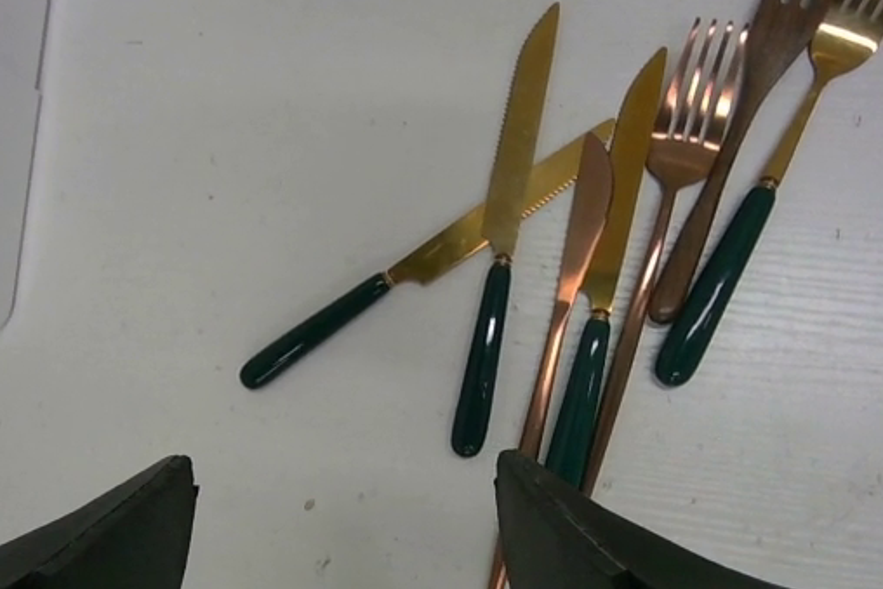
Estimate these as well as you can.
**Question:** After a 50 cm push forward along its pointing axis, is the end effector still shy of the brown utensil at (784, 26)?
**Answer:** no

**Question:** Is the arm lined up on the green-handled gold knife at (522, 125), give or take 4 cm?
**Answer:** no

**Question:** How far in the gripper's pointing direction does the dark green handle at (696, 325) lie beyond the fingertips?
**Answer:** Around 10.4 cm to go.

